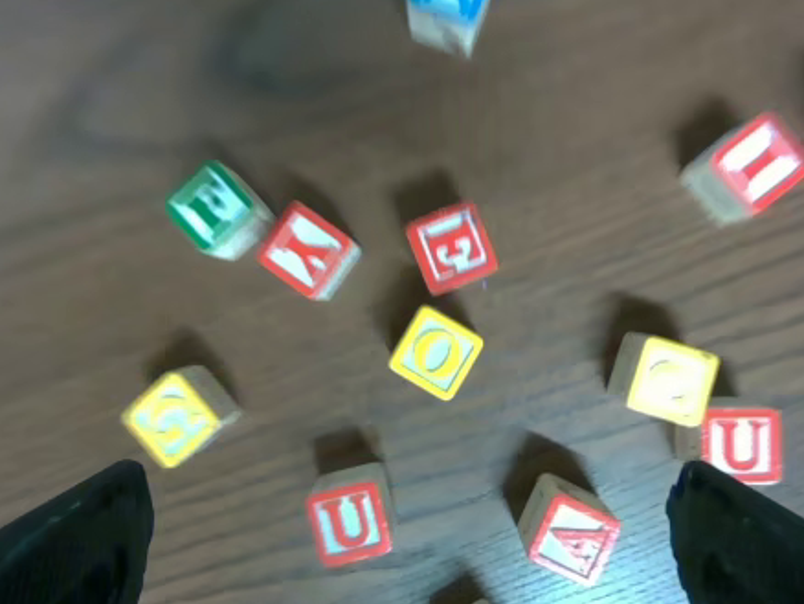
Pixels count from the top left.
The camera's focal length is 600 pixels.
How far should the jaws open to grab the yellow block at column 169, row 419? A rough figure will do. I'd put it at 32 mm.
So how far away from us is the yellow block at column 169, row 419 in this picture? A rough figure will do. The camera is 248 mm from the yellow block at column 169, row 419.
